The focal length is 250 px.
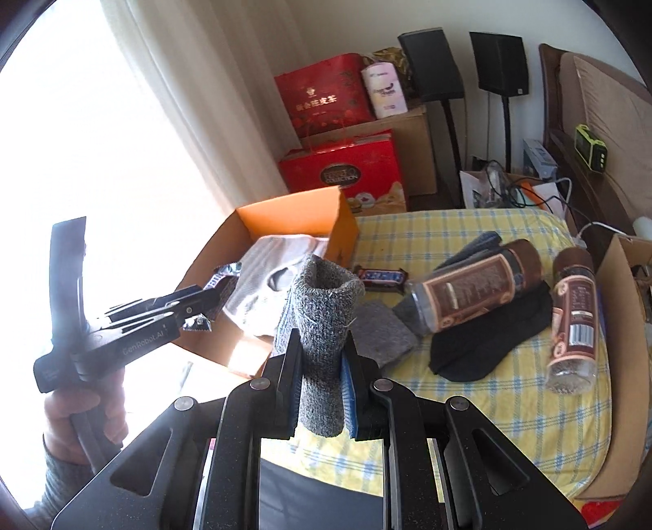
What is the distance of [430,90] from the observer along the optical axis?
0.54m

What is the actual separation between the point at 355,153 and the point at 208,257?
0.43 meters

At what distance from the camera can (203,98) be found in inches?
15.72

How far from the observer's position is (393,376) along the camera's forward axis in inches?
9.81

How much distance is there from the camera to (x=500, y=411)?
17.2 centimetres

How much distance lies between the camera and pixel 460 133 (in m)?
0.76

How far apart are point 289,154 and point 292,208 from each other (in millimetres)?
351

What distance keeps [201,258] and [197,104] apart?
0.33 m

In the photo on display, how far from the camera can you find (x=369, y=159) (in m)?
0.58

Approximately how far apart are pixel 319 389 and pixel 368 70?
73.2cm

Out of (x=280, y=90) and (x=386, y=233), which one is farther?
(x=280, y=90)

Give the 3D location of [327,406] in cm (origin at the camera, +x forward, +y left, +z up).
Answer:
(11.4, -0.4, -6.8)

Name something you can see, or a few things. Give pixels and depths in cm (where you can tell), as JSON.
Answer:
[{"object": "grey sock", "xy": [321, 310], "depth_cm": 10.2}, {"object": "yellow checked cloth", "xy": [489, 391], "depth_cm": 19.2}, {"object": "cardboard box", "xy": [623, 326]}, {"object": "black sock", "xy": [489, 346], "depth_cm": 21.9}]

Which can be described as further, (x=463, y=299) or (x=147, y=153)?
(x=147, y=153)

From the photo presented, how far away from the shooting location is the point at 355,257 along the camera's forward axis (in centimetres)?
39.5

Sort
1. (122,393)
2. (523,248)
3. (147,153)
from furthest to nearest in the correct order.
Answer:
1. (147,153)
2. (523,248)
3. (122,393)

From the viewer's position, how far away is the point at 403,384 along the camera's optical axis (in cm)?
23.8

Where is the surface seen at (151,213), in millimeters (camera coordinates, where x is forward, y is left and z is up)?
(405, 333, 114)
